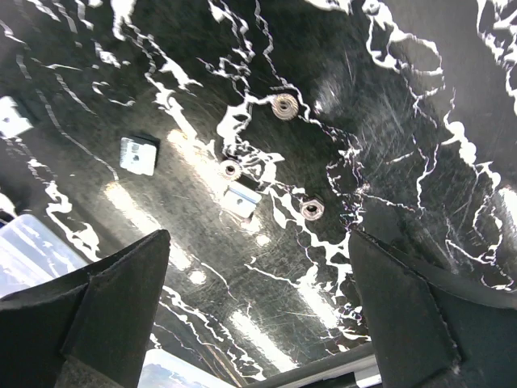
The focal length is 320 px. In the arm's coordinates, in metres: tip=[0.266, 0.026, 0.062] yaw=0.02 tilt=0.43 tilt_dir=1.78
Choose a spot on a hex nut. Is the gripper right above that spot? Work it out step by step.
Hex nut: pixel (311, 208)
Spot straight below the gripper: (266, 190)
Error right in the picture ≈ 0.028 m
Error up in the picture ≈ -0.012 m
Picture right, in the arm's axes = (cos(yaw), sin(yaw)) = (cos(0.02), sin(0.02)) = (1.000, 0.020)
Picture up, in the arm's axes = (-sin(yaw), cos(yaw)) = (-0.020, 1.000)
Move = error right × picture right + error up × picture up = 0.028 × (1.000, 0.020) + (-0.012) × (-0.020, 1.000) = (0.028, -0.011) m
Target = tip + move = (0.266, 0.026) + (0.028, -0.011) = (0.294, 0.015) m
Distance to move = √(0.028² + (-0.011)²) = 0.030 m
Lined up (within 0.02 m)? 0.030 ≥ 0.02, so no
